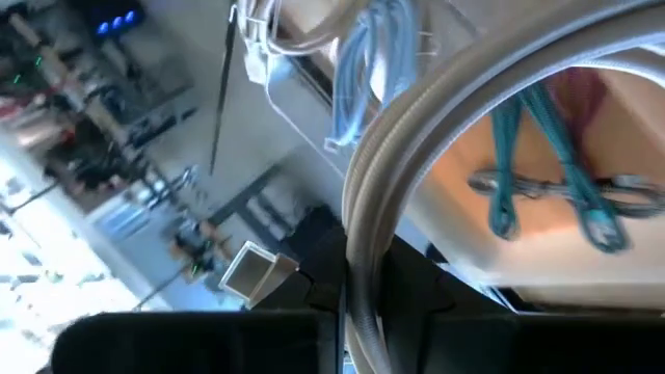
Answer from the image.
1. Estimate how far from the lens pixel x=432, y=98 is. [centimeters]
8.4 centimeters
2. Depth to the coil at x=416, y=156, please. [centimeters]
8.9 centimeters
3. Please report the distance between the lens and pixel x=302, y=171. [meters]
2.788 meters
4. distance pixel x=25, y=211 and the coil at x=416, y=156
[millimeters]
4703 millimeters
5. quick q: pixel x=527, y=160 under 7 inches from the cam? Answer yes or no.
No
